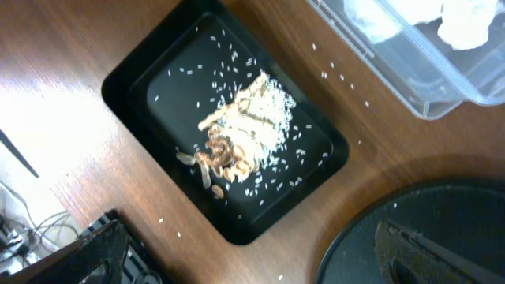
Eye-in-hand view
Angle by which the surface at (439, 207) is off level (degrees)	2
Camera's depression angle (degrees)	84
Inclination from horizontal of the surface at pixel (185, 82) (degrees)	0
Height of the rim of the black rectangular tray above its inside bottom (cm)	3.0
